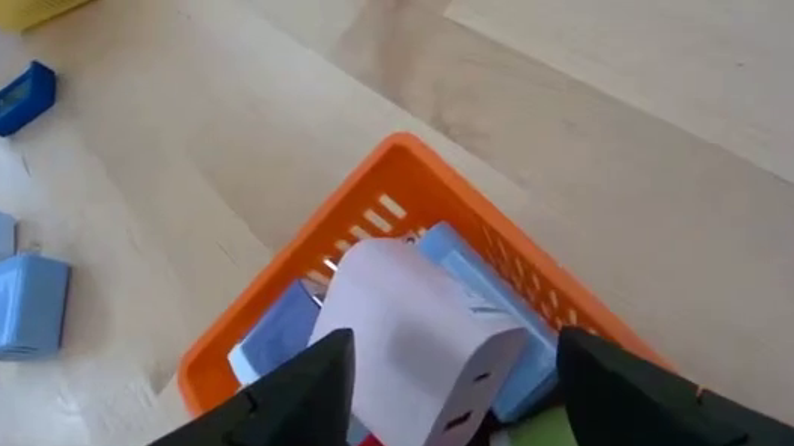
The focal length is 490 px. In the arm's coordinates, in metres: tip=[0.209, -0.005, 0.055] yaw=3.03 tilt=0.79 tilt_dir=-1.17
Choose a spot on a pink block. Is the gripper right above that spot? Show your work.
Pink block: pixel (418, 360)
Spot straight below the gripper: (462, 349)
Error right in the image ≈ -0.011 m
Error up in the image ≈ -0.002 m
Image right, in the arm's axes = (cos(yaw), sin(yaw)) = (cos(3.03), sin(3.03)) = (-0.994, 0.111)
Image up, in the arm's axes = (-sin(yaw), cos(yaw)) = (-0.111, -0.994)
Move = error right × image right + error up × image up = -0.011 × (-0.994, 0.111) + (-0.002) × (-0.111, -0.994) = (0.011, 0.001) m
New position = tip + move = (0.209, -0.005) + (0.011, 0.001) = (0.220, -0.004) m
Length of the move = √(0.011² + 0.001²) = 0.011 m
Lined up (within 0.02 m)? 0.011 < 0.02, so yes
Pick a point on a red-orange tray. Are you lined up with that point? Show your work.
Red-orange tray: pixel (386, 164)
Spot straight below the gripper: (462, 349)
Error right in the image ≈ -0.029 m
Error up in the image ≈ 0.061 m
Image right, in the arm's axes = (cos(yaw), sin(yaw)) = (cos(3.03), sin(3.03)) = (-0.994, 0.111)
Image up, in the arm's axes = (-sin(yaw), cos(yaw)) = (-0.111, -0.994)
Move = error right × image right + error up × image up = -0.029 × (-0.994, 0.111) + 0.061 × (-0.111, -0.994) = (0.022, -0.064) m
New position = tip + move = (0.209, -0.005) + (0.022, -0.064) = (0.231, -0.069) m
Length of the move = √(0.022² + (-0.064)²) = 0.068 m
Lined up (within 0.02 m)? 0.068 ≥ 0.02, so no
